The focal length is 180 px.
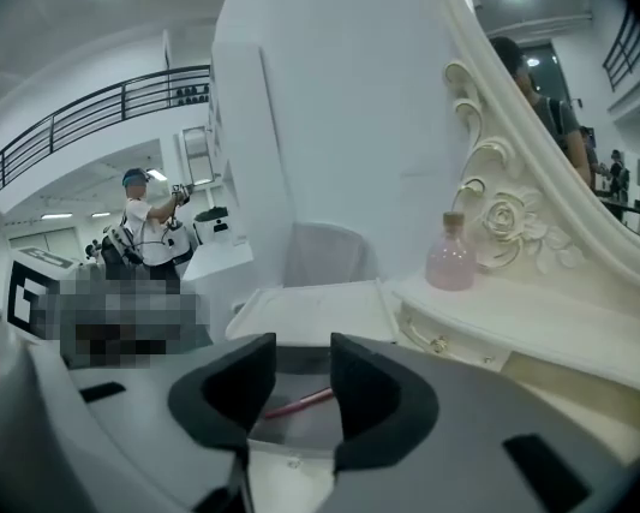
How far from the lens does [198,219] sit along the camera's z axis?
1.719 metres

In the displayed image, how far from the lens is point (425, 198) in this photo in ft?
1.082

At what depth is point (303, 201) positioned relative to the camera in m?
0.747

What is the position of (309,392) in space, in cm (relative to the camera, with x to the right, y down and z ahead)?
(-1.1, 18.3, 21.4)

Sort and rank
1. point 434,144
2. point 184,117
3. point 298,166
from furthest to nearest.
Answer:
point 184,117
point 298,166
point 434,144

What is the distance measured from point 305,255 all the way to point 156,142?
2887 millimetres

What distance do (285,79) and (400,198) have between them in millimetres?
675

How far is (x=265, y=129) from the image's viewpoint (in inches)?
28.11

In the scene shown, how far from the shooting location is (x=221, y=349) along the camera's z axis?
3.12 inches

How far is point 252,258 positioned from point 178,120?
2640 mm

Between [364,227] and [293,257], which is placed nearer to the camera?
[364,227]

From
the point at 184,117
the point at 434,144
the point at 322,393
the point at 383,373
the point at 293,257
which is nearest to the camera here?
the point at 383,373

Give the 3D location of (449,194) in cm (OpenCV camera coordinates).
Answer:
(23.9, -11.0, 28.6)

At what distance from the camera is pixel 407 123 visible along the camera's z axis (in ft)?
0.957

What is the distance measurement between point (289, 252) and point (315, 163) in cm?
42.4

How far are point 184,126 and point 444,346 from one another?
6.772 feet

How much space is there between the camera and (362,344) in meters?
0.095

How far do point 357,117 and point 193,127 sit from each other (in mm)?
1643

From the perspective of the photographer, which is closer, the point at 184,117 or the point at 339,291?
the point at 339,291

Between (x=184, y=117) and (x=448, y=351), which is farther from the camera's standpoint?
(x=184, y=117)

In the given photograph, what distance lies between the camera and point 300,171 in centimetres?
68.3

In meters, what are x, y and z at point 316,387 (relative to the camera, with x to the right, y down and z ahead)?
(-0.002, 0.179, 0.219)

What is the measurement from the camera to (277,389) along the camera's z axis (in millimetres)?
220
